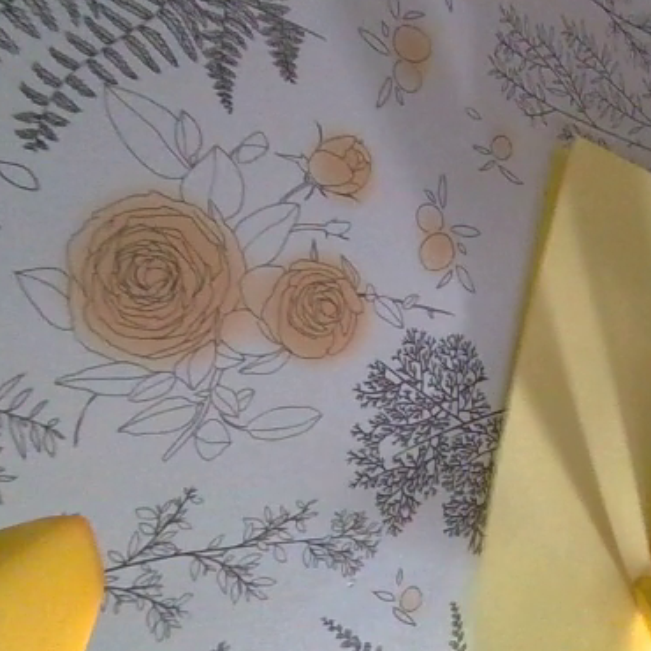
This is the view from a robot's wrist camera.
Please estimate how far the paper near (637, 256) lies ahead of the gripper tips along its pointing axis. Use centimeters. Answer: 16.3 cm
Please report the left/right offset of the paper near (637, 256) from the gripper. Use centimeters. Answer: right 7.5 cm
